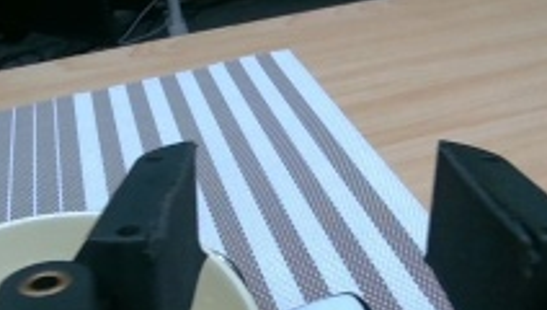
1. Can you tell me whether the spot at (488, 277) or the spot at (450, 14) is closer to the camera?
the spot at (488, 277)
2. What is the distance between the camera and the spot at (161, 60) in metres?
~0.403 metres
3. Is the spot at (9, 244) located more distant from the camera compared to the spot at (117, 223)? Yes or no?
yes
